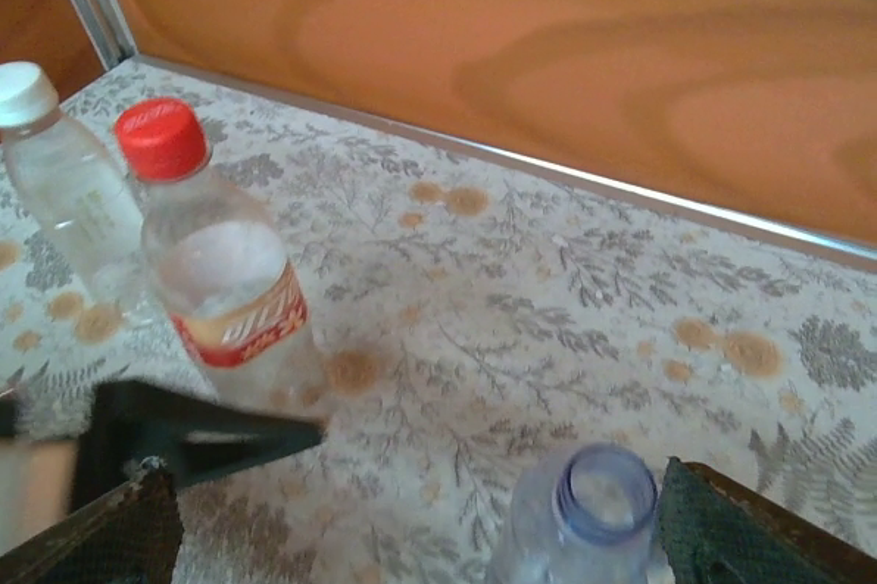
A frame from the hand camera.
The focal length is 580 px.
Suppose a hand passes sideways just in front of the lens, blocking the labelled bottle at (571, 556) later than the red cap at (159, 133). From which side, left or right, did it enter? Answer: left
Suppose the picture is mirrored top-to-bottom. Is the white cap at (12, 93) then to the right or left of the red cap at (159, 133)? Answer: left
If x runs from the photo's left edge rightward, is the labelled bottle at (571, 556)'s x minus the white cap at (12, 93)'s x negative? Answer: no
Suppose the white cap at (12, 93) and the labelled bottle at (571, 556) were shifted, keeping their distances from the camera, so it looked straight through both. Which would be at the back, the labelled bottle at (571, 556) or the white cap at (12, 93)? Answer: the white cap
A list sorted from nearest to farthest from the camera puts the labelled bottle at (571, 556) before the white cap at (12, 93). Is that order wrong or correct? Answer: correct
